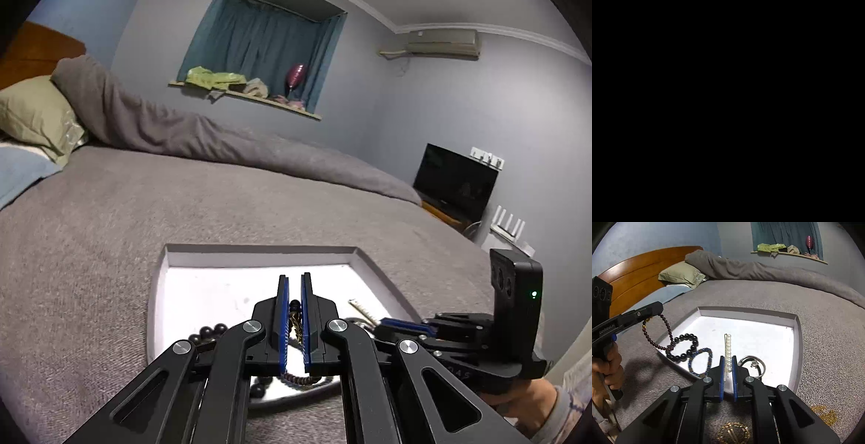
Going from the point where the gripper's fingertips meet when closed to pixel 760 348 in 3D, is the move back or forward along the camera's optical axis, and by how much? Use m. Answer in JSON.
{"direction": "forward", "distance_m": 0.062}

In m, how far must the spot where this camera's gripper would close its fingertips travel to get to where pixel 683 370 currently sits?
0.080

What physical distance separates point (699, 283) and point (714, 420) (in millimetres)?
987

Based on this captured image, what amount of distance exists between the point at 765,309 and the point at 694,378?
0.670ft

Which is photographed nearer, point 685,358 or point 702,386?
point 702,386

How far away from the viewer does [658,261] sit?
739 mm

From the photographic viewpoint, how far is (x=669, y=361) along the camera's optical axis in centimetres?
19.9

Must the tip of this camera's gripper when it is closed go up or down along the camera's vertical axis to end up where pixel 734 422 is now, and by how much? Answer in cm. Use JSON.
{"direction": "down", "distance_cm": 7.6}

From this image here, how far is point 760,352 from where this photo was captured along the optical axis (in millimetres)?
183

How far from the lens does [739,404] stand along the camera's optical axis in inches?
4.64

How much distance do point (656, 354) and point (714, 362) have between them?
16.7 centimetres

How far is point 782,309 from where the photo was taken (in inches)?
12.09

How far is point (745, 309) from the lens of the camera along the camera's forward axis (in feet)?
0.825

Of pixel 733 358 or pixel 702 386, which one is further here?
pixel 733 358

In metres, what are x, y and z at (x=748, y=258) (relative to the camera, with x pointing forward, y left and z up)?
(1.744, -0.434, 1.565)

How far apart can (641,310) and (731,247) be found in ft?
7.945

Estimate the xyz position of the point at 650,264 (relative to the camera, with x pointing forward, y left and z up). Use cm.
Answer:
(67.6, 78.9, 70.7)

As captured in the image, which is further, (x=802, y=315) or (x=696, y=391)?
(x=802, y=315)

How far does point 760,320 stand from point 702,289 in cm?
57.1

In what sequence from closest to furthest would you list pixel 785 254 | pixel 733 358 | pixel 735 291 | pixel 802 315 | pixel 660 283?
1. pixel 733 358
2. pixel 802 315
3. pixel 735 291
4. pixel 660 283
5. pixel 785 254

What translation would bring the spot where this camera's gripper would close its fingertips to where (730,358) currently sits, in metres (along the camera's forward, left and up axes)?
(-0.006, -0.003, 0.007)

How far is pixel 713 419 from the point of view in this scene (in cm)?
10.3

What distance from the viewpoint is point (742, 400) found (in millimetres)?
67

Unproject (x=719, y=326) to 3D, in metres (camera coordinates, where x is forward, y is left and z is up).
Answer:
(0.274, 0.019, 0.020)

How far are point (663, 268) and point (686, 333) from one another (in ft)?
3.520

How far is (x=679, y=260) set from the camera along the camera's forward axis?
97.0 centimetres

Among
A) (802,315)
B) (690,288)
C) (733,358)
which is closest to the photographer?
(733,358)
